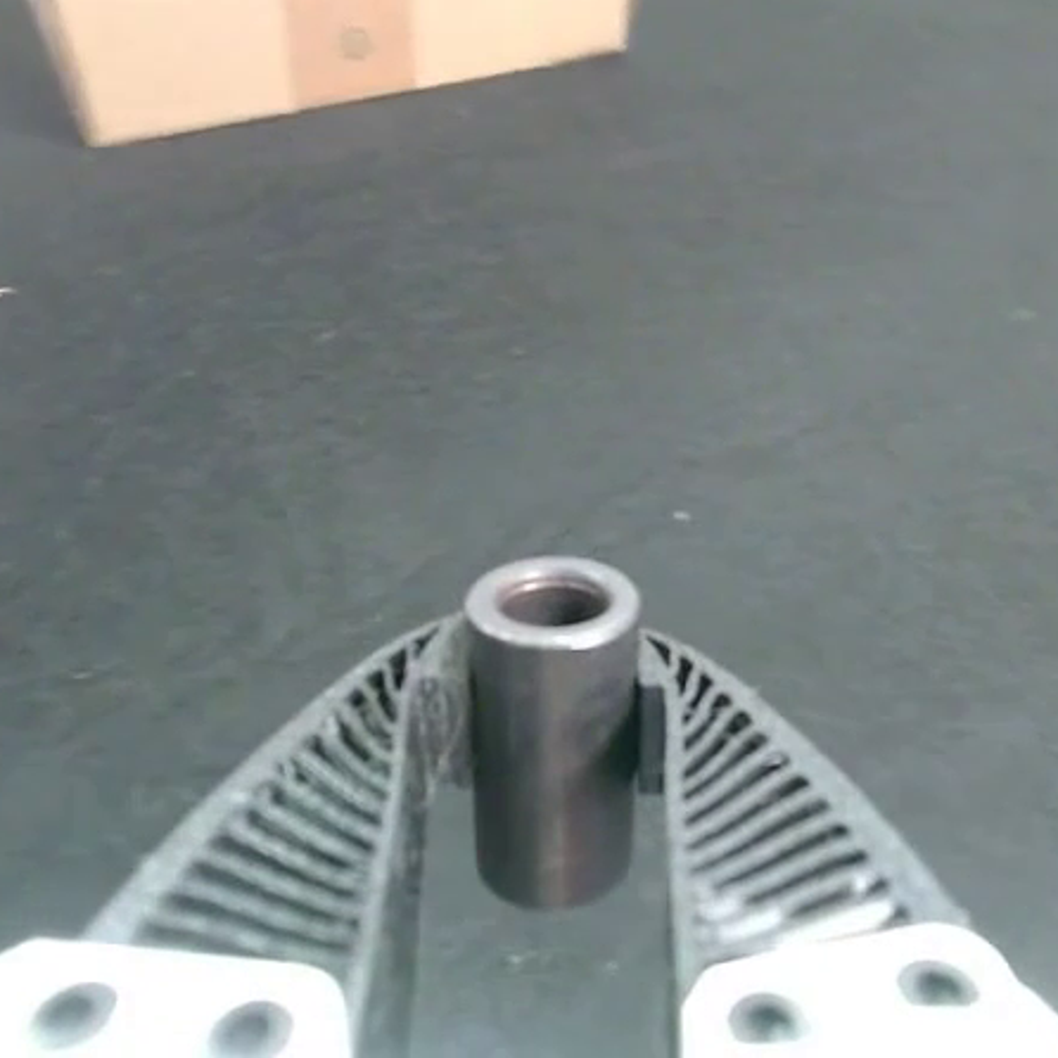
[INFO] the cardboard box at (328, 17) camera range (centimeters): 33.0
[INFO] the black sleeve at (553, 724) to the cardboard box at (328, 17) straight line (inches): 11.0
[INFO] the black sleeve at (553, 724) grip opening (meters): 0.019
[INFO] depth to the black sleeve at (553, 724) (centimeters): 11.7
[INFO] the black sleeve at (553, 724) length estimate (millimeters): 41
